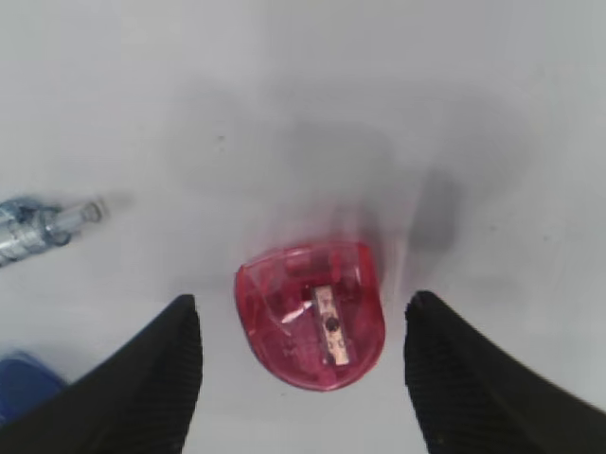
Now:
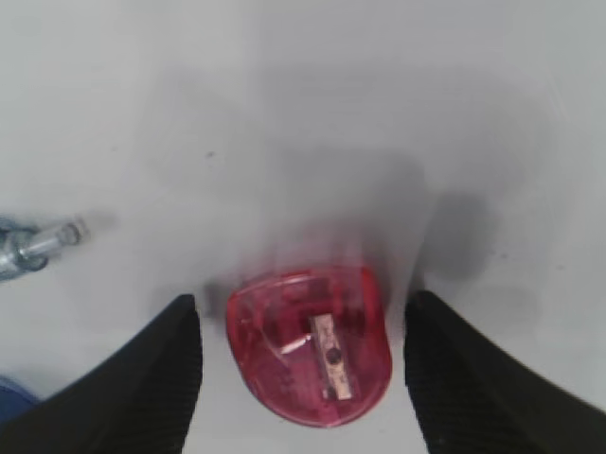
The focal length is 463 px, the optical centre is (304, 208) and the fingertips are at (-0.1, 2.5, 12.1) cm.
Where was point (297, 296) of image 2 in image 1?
[299, 269]
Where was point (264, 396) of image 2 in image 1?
[269, 361]
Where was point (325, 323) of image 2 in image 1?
[324, 295]
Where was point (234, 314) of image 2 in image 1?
[241, 286]
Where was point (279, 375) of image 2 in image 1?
[283, 340]
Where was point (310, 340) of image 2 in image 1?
[310, 307]
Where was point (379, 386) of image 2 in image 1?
[373, 351]
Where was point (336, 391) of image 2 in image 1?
[334, 357]
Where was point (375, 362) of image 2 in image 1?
[370, 330]
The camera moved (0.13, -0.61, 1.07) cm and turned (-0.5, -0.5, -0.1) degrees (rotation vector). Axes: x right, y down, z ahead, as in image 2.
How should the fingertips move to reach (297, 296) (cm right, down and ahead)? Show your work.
In image 1: (299, 269)
Lens distortion: small
With the camera's turn undone = (299, 269) rotated by (0.5, 0.5, 0.1) degrees = (303, 265)
Parallax in y = 265 - 296 = -31 px
Pixels from centre = 265 - 208 = 57 px
Depth = (focal length · move down - pixels from centre · move ahead) / parallax = (463 · (-0.61) - 57 · 1.07) / (-31) = (-282.43 - 60.99) / (-31) = -343.42 / (-31) = 11.1 cm
Right of the camera = (x - centre x) · depth / focal length = (297 - 304) · 11.1 / 463 = -0.2 cm
Down from the camera = (y - centre y) · depth / focal length = (296 - 208) · 11.1 / 463 = 2.1 cm
Offset = (right, down, depth) - fingertips = (-0.2, 2.1, 11.1) - (-0.1, 2.5, 12.1) = (-0.1, -0.4, -1.0) cm
Between the fingers? yes
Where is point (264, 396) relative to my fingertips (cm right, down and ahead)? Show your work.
In image 1: (269, 361)
Lens distortion: small
With the camera's turn undone = (269, 361) rotated by (0.5, 0.5, 0.1) degrees = (273, 356)
Parallax in y = 356 - 396 = -40 px
Pixels from centre = 356 - 208 = 148 px
Depth = (focal length · move down - pixels from centre · move ahead) / parallax = (463 · (-0.61) - 148 · 1.07) / (-40) = (-282.43 - 158.36) / (-40) = -440.79 / (-40) = 11.0 cm
Right of the camera = (x - centre x) · depth / focal length = (264 - 304) · 11.0 / 463 = -1.0 cm
Down from the camera = (y - centre y) · depth / focal length = (396 - 208) · 11.0 / 463 = 4.5 cm
Offset = (right, down, depth) - fingertips = (-1.0, 4.5, 11.0) - (-0.1, 2.5, 12.1) = (-0.9, 2.0, -1.1) cm
Between the fingers? maybe
